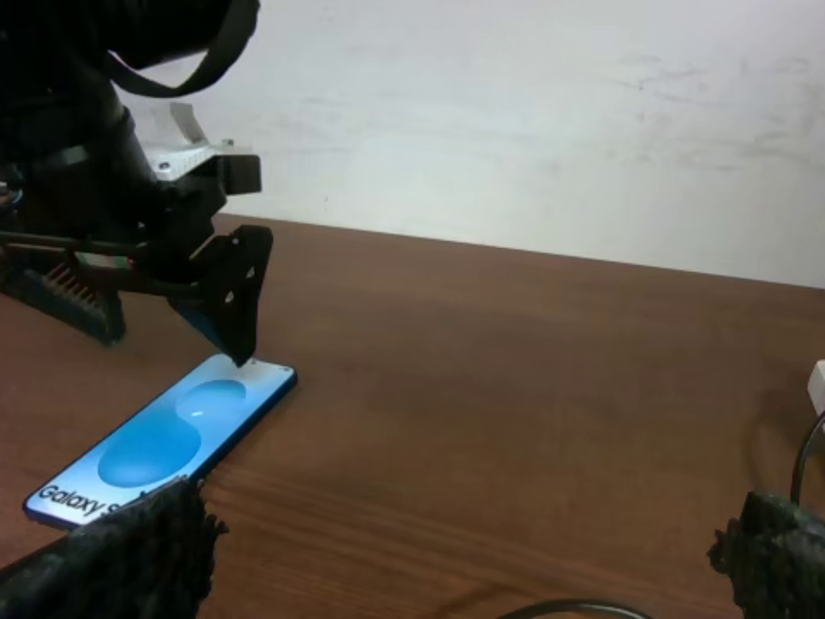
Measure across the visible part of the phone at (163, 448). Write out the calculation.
Actual size ≈ 15.5 cm
Endpoints: (62, 526), (274, 364)
Size in the image = √((274 - 62)² + (526 - 364)²) = 267 px
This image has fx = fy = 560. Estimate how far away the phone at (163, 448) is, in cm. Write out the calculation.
Depth = focal length · actual size / size in the image = 560 · 15.5 / 267 = 32.5 cm
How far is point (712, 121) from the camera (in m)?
0.525
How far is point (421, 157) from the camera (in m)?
0.615
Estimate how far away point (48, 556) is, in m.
0.065
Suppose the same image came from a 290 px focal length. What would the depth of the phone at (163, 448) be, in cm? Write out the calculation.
Depth = focal length · actual size / size in the image = 290 · 15.5 / 267 = 16.8 cm
